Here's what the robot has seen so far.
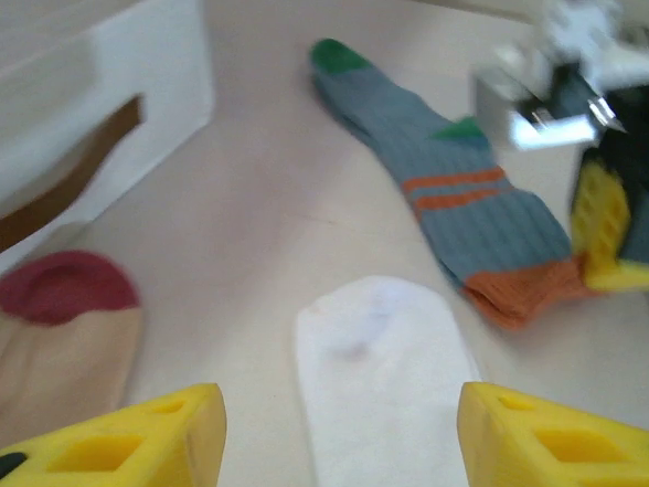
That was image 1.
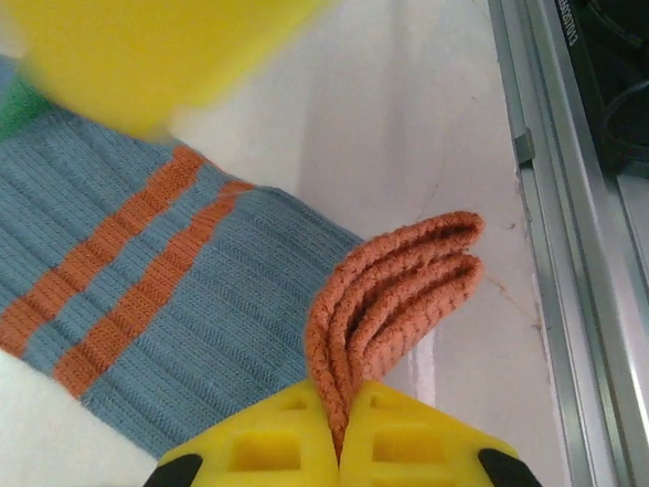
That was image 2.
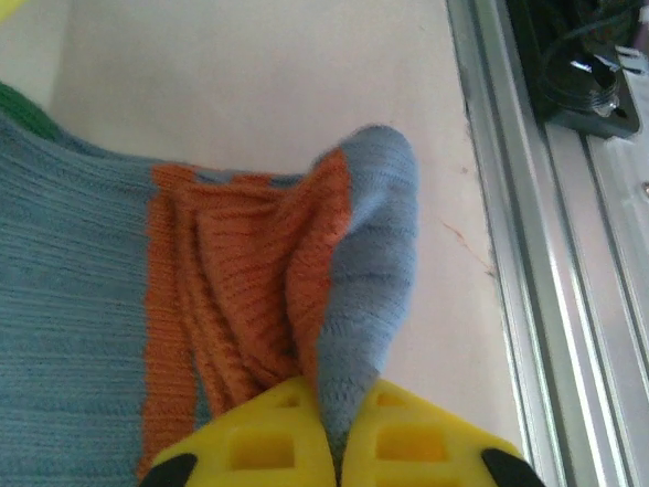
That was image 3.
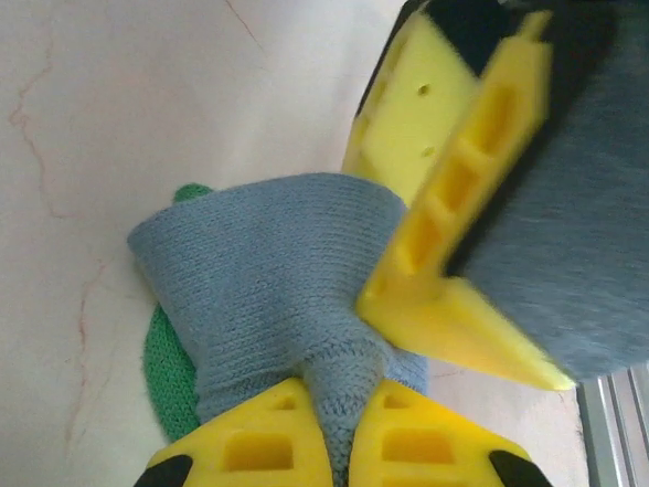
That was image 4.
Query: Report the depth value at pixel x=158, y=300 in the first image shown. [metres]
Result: Approximately 0.235 m.
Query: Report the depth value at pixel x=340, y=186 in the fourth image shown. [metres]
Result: Approximately 0.105 m.
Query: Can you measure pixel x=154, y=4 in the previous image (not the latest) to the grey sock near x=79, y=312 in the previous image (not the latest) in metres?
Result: roughly 0.094 m
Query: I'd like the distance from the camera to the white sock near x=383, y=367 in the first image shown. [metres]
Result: It's 0.211 m away.
